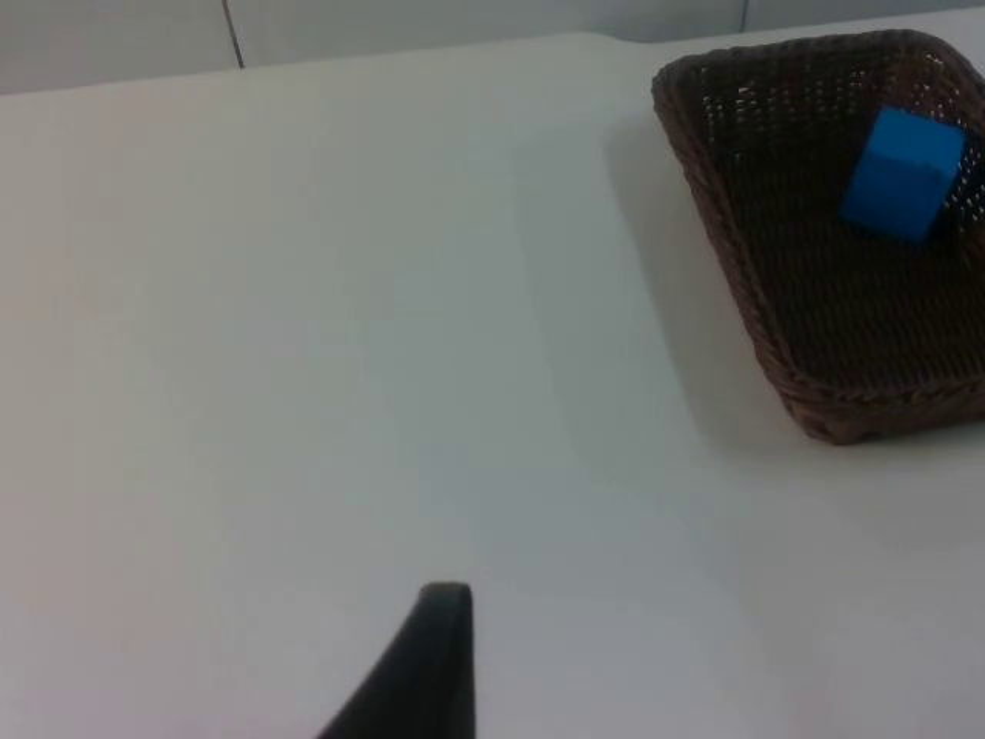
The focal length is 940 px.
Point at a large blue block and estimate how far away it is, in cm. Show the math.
Position in the image: (905, 174)
Opposite edges: (885, 232), (926, 119)
Apparent span = √((926 - 885)² + (232 - 119)²) = 120 px
Real span ≈ 6.6 cm
Depth = focal length × real span / apparent span = 940 × 6.6 / 120 = 51.7 cm
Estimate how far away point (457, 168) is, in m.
0.641
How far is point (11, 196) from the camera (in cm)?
63.5
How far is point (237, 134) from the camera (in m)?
0.673
